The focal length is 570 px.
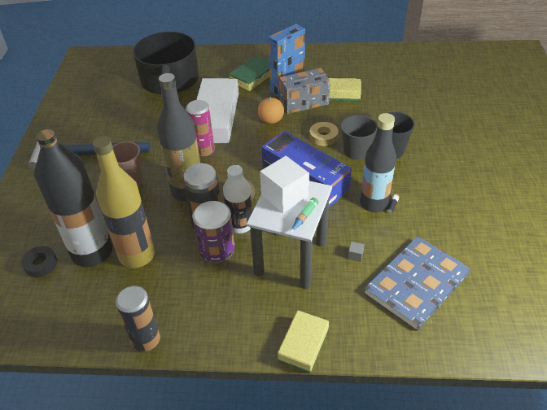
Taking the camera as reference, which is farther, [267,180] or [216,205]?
[216,205]

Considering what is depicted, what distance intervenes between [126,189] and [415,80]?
2.964 feet

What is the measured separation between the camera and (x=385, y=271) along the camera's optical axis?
1113mm

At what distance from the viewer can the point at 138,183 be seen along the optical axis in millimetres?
1310

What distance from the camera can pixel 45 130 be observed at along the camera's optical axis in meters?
0.972

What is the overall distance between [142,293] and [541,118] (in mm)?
1074

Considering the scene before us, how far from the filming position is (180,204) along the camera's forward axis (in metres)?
1.274

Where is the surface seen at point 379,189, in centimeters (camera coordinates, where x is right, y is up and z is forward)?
(21.8, 3.3, 119.2)

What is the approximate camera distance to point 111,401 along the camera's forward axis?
5.935ft

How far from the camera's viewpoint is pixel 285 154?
50.35 inches

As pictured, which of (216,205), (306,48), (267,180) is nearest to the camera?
(267,180)

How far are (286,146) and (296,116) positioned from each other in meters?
0.204

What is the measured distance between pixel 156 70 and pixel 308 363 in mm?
897

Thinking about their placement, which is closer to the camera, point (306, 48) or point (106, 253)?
point (106, 253)

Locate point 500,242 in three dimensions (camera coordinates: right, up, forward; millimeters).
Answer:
(457, -76, 1178)

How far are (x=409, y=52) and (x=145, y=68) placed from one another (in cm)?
74.9

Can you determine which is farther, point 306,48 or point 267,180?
point 306,48

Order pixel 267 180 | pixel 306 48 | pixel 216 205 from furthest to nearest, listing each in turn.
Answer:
pixel 306 48, pixel 216 205, pixel 267 180

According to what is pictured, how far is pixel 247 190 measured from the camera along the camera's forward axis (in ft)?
3.744

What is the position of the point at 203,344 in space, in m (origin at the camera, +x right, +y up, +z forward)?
(-0.125, -0.252, 1.032)

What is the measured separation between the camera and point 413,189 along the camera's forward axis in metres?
1.289

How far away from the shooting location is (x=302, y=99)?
1.470 meters

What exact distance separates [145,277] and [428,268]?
55.3cm
